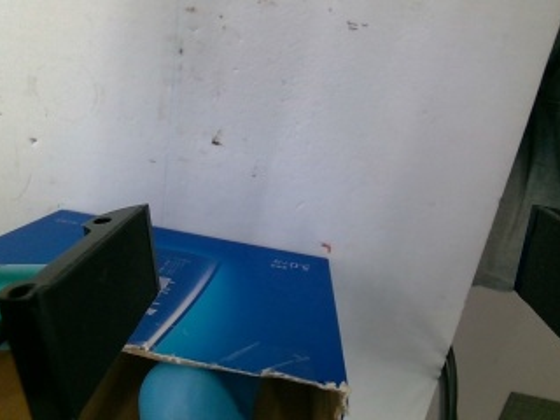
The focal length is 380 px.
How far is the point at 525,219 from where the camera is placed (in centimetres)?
39.6

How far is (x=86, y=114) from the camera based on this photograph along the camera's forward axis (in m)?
0.326

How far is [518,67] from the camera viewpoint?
298 mm

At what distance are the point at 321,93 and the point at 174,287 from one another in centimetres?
18.9

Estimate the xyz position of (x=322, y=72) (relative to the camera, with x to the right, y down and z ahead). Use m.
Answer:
(0.035, -0.112, 0.307)

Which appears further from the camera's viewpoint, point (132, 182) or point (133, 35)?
point (132, 182)

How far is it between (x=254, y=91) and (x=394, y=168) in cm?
13.6

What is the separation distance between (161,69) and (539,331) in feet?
4.126

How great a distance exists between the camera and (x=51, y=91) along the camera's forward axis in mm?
322

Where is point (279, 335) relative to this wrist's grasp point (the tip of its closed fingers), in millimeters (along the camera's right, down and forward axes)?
(-17, 68, 116)

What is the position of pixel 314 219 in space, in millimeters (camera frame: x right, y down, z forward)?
(31, 9, 343)

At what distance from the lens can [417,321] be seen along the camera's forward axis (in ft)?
1.205

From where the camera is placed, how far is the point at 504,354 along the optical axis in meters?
1.115

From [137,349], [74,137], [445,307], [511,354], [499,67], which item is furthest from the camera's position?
[511,354]

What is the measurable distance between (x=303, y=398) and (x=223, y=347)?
5.23 inches

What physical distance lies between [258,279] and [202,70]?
173 millimetres

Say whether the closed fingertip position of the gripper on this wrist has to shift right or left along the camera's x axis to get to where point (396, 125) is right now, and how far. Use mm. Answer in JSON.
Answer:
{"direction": "right", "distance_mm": 82}

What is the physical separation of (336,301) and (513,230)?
0.703 feet

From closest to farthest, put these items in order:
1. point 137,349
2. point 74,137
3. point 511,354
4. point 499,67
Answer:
point 137,349 → point 499,67 → point 74,137 → point 511,354

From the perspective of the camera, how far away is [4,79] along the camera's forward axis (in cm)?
32.1

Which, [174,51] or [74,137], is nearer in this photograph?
[174,51]

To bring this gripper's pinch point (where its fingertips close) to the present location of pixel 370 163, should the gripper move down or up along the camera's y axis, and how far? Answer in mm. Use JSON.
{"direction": "up", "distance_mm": 48}

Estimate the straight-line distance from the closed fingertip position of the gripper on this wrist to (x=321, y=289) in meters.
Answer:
0.189

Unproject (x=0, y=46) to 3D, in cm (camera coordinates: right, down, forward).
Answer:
(-22.1, -13.0, 31.4)

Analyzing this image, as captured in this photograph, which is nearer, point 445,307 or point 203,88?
point 203,88

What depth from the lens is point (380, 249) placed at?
0.348 m

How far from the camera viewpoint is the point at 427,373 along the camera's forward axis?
384 millimetres
